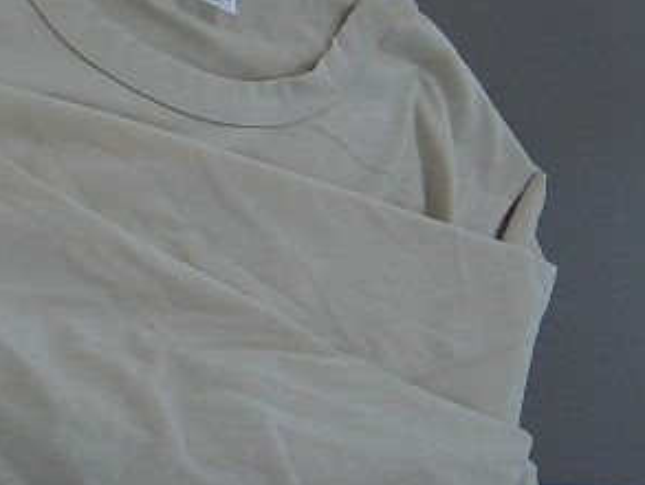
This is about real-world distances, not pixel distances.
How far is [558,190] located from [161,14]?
24.8 centimetres

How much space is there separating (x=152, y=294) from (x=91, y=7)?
0.320 ft

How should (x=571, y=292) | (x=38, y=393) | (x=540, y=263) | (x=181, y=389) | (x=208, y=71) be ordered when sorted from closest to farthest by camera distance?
(x=38, y=393), (x=181, y=389), (x=208, y=71), (x=540, y=263), (x=571, y=292)

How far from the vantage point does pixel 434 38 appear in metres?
0.45

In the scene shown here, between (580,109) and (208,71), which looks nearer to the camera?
(208,71)

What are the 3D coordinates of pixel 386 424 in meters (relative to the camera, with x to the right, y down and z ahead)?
(0.023, 0.067, 0.397)

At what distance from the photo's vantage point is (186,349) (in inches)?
13.57

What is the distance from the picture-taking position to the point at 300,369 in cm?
38.3

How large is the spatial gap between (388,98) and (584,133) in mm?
152

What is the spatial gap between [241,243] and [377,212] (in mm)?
71

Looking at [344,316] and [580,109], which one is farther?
[580,109]

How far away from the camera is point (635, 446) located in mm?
551

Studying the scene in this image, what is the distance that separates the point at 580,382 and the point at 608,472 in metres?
0.05

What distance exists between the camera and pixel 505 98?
0.50 m

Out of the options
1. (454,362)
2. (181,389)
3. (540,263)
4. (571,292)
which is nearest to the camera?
(181,389)

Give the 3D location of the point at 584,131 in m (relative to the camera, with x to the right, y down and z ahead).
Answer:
(0.133, -0.058, 0.546)

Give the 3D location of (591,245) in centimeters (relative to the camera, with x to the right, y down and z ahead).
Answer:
(13.3, 0.1, 54.0)

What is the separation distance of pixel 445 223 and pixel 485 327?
0.05 m

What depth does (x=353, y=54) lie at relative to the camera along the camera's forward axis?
42.0 centimetres

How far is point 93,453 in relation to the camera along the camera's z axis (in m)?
0.29

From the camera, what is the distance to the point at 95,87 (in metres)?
0.33

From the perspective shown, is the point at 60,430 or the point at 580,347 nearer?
the point at 60,430

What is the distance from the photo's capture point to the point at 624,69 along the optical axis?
582 millimetres
